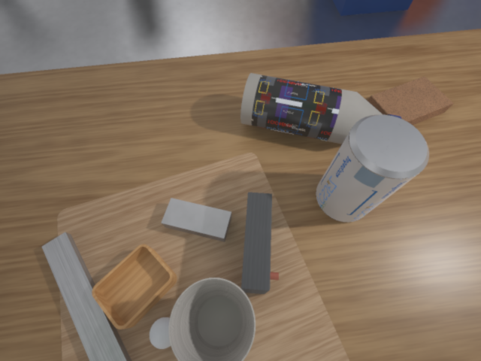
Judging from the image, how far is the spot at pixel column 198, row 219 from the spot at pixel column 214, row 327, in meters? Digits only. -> 0.11
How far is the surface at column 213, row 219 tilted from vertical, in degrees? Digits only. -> 90
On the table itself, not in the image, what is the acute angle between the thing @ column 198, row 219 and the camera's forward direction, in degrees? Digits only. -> 75
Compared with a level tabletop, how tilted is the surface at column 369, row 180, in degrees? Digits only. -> 90
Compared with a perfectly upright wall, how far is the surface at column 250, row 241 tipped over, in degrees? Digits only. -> 90
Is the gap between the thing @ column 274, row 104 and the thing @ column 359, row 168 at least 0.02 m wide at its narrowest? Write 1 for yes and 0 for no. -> 1
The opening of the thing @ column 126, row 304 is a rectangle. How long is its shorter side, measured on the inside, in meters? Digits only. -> 0.05
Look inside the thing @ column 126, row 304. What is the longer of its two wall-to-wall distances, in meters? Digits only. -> 0.06
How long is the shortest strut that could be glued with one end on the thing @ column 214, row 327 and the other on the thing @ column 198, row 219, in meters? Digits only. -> 0.05
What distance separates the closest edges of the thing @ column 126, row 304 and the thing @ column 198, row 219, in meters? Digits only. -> 0.03
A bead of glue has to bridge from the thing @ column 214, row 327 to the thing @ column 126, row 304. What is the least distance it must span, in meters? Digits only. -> 0.03
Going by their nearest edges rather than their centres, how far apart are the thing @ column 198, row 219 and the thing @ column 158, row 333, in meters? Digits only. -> 0.09
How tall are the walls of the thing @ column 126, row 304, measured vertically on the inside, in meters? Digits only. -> 0.02
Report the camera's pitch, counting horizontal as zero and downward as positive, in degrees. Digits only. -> 63
